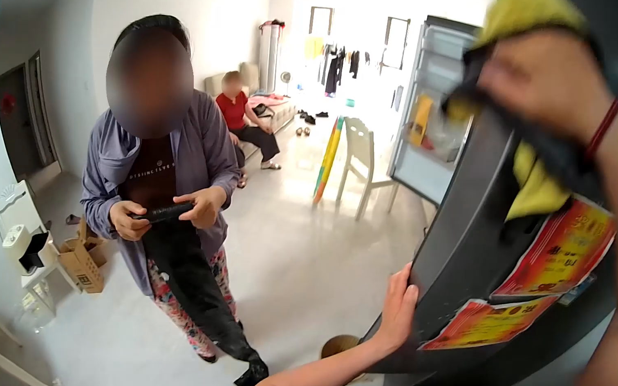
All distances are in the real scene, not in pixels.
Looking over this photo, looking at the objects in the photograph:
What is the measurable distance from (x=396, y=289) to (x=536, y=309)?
35.1 cm

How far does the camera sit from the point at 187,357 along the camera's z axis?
115.3 centimetres

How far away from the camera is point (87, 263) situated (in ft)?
4.143

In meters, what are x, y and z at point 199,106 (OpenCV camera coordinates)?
(-0.311, -0.248, 0.640)

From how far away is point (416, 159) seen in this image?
125.1cm

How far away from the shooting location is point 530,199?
172 mm

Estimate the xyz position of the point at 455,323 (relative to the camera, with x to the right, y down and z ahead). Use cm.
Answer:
(26.3, 23.2, 35.2)

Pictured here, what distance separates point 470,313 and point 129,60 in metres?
0.817

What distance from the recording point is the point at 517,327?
36.8cm

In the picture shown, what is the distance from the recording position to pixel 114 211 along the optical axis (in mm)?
424

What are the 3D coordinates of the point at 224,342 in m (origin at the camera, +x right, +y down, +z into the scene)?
(-0.363, 0.634, 0.894)

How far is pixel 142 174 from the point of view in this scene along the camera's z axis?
1.893ft

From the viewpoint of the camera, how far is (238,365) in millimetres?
1159

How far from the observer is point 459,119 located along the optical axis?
0.213 m

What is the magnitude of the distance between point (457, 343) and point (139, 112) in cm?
87.5

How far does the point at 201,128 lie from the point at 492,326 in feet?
2.882

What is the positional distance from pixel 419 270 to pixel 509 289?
16.6 centimetres
